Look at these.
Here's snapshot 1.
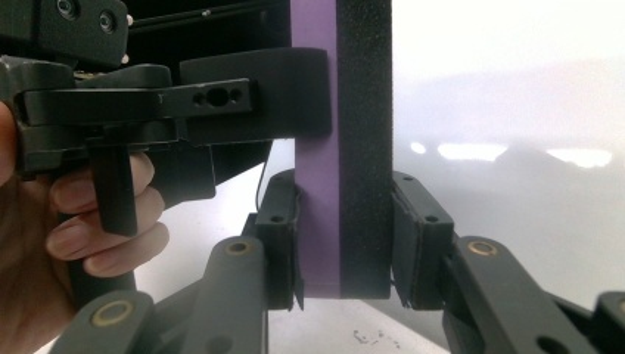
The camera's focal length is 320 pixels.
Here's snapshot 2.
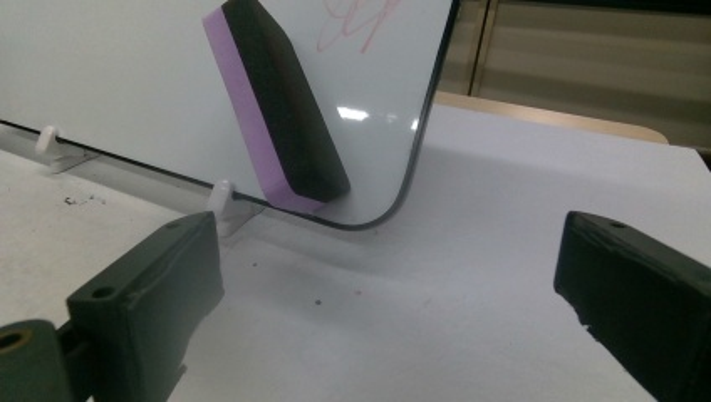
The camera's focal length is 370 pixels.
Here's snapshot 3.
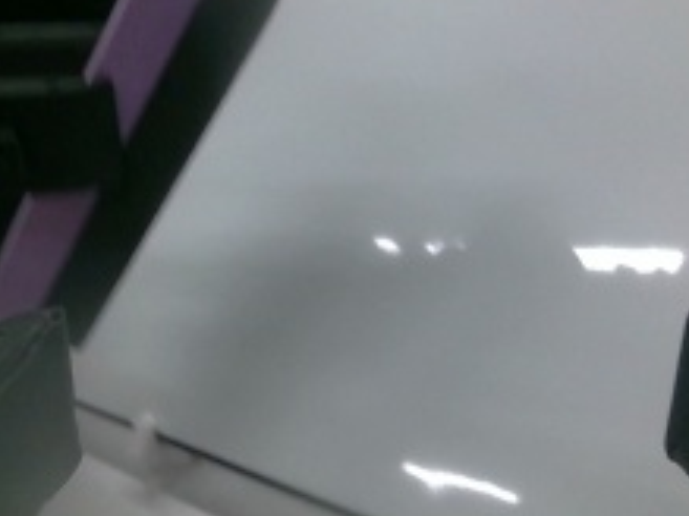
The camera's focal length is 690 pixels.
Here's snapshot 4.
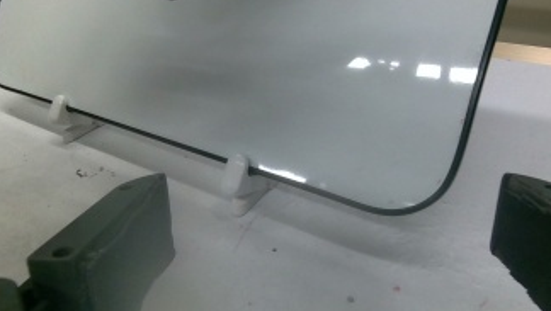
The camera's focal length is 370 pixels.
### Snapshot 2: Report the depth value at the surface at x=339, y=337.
approx. 0.173 meters

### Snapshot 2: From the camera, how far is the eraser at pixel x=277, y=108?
approx. 0.164 meters

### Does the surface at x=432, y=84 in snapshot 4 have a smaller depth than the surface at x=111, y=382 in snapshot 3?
yes

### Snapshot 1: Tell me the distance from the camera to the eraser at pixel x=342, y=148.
approx. 0.081 meters

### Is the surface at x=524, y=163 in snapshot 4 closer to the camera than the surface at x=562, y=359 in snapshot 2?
no

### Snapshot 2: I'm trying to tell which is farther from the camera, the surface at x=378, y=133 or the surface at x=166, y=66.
the surface at x=166, y=66

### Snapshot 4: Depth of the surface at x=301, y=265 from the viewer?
approx. 0.180 meters

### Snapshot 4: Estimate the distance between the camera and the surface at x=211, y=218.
approx. 0.213 meters

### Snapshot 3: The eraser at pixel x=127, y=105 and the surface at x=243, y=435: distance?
approx. 0.147 meters

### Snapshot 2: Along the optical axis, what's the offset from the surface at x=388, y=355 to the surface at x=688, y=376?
approx. -0.104 meters

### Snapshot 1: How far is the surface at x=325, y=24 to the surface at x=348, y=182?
approx. 0.040 meters

